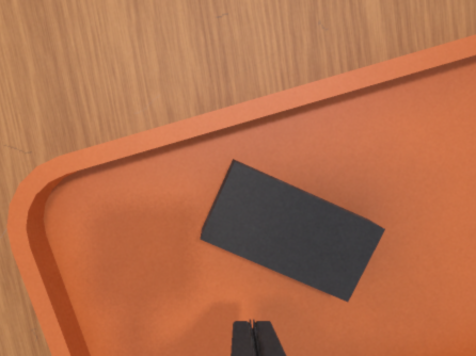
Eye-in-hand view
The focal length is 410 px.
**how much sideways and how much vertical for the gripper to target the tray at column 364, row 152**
right by 2.2 inches; up by 2.4 inches

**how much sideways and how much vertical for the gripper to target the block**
right by 0.7 inches; up by 1.1 inches

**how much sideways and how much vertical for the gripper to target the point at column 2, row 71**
left by 4.2 inches; up by 3.8 inches

